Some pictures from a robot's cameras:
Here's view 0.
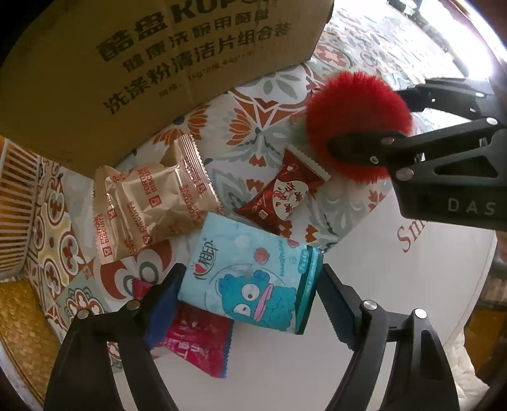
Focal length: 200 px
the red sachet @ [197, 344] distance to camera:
9.3 centimetres
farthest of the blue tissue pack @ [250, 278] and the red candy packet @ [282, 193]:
the red candy packet
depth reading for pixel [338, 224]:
13.2 centimetres
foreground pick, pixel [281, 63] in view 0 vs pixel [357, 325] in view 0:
pixel [357, 325] in view 0
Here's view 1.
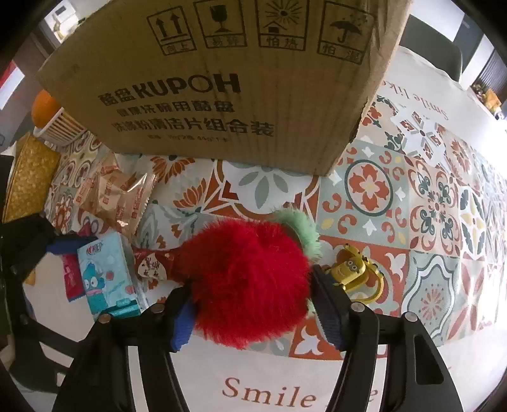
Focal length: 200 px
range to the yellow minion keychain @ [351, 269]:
11.5 centimetres
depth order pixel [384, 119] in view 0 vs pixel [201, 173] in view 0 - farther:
pixel [201, 173] in view 0
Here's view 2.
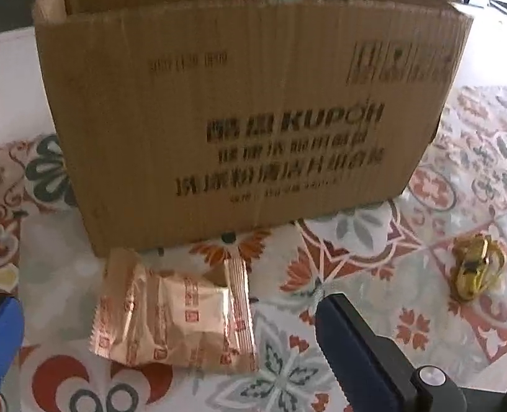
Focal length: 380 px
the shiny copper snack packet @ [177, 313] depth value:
17.7 centimetres
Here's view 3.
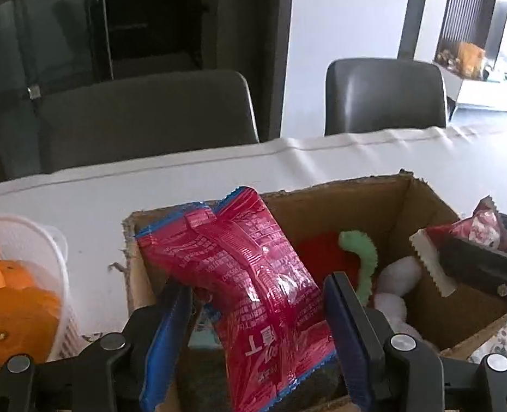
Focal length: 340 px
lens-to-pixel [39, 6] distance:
93.2 centimetres
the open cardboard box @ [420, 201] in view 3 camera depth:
25.8 centimetres
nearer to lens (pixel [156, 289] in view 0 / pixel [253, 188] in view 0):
pixel [156, 289] in view 0
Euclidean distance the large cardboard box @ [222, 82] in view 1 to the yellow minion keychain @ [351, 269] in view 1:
13.2 centimetres
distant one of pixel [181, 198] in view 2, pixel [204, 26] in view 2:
pixel [181, 198] in view 2
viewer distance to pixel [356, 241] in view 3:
24.4 centimetres
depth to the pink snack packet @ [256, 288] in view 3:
9.5 centimetres
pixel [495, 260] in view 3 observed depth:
10.5 centimetres
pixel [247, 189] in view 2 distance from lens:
21.4 centimetres
